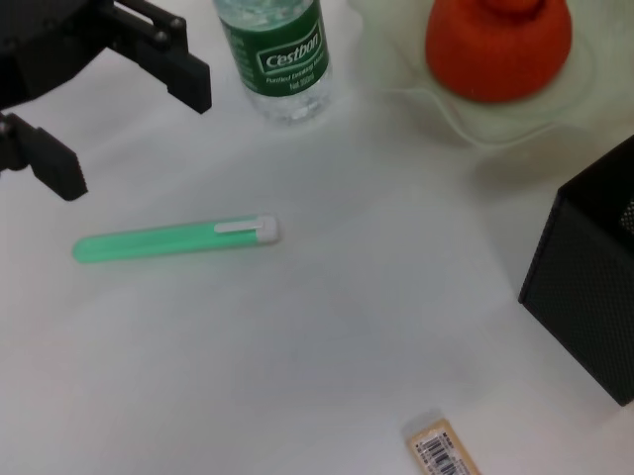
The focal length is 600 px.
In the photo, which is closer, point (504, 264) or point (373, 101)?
point (504, 264)

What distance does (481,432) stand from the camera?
29.6cm

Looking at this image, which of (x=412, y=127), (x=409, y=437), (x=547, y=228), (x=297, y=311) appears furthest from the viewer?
(x=412, y=127)

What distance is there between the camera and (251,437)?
309 millimetres

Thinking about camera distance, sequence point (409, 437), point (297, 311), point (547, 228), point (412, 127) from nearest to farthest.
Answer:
point (547, 228), point (409, 437), point (297, 311), point (412, 127)

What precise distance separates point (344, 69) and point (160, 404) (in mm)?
252

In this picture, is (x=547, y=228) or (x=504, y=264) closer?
(x=547, y=228)

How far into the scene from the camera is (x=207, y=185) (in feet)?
1.281

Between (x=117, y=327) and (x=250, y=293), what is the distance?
0.079m

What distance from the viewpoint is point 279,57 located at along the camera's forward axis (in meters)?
0.348

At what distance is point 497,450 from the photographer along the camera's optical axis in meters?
0.291

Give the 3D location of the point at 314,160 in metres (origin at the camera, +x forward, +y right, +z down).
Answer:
(0.389, -0.006, -0.051)

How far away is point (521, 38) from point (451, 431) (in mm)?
223

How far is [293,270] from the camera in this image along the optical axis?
353 mm

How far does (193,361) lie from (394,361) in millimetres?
111

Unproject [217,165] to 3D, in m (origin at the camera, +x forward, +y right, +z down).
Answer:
(0.397, -0.070, -0.049)

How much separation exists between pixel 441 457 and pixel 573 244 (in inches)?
4.85

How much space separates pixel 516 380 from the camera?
12.04 inches

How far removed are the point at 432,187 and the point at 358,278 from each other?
0.075m

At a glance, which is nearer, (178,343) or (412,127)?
(178,343)

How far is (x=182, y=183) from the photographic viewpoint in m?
0.394

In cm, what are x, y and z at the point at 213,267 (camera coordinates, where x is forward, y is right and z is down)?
(36.0, -6.6, 1.7)

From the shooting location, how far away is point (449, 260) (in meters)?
0.342
